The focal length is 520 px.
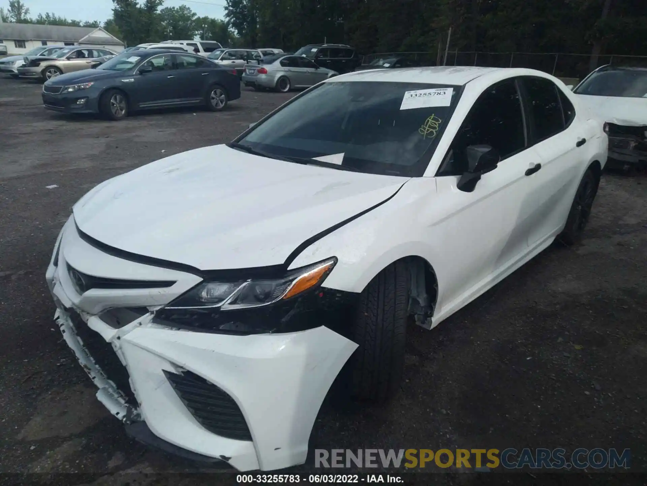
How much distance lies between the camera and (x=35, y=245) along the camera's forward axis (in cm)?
457

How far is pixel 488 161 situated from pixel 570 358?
4.36ft

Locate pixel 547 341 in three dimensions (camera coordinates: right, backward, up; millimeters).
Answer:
(1427, -3293, -625)

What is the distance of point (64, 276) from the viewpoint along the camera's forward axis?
2387mm

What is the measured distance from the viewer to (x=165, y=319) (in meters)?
1.97

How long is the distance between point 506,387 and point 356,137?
1.67 metres

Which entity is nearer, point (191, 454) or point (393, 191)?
point (191, 454)

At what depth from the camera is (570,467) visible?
2.32 metres

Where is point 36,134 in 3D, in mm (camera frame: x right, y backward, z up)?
(-5534, -9953, 2096)

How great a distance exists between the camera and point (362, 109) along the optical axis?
3312 mm

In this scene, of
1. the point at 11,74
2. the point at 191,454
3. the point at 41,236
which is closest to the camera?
the point at 191,454

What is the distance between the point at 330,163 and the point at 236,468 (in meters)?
1.69

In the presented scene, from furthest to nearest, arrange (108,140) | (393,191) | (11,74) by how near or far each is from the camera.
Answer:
1. (11,74)
2. (108,140)
3. (393,191)

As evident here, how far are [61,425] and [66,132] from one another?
9082 mm

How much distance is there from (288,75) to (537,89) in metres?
17.0

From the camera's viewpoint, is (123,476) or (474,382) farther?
(474,382)

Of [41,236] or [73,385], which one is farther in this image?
[41,236]

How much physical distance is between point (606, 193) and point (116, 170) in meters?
6.54

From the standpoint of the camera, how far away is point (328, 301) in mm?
2076

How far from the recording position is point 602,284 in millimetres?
4055

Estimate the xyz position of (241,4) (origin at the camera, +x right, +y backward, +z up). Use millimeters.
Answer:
(-8976, -56688, 26189)

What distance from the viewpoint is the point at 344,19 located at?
148 ft

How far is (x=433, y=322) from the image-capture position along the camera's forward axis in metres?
2.79
